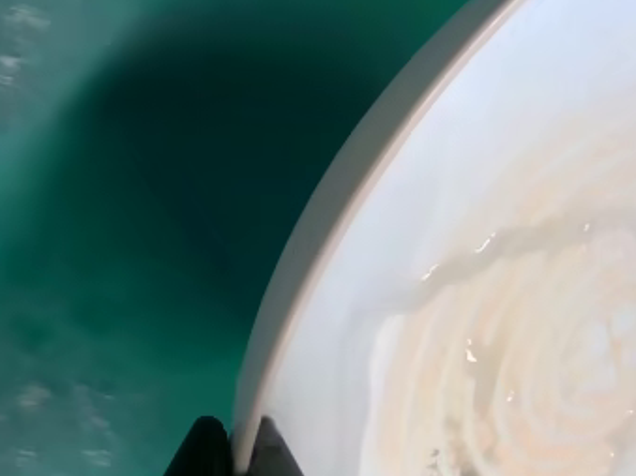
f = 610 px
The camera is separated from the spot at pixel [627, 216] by 0.122 metres.
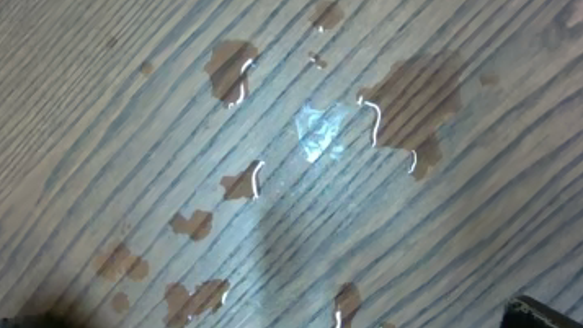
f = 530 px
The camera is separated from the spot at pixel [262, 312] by 0.233 metres.
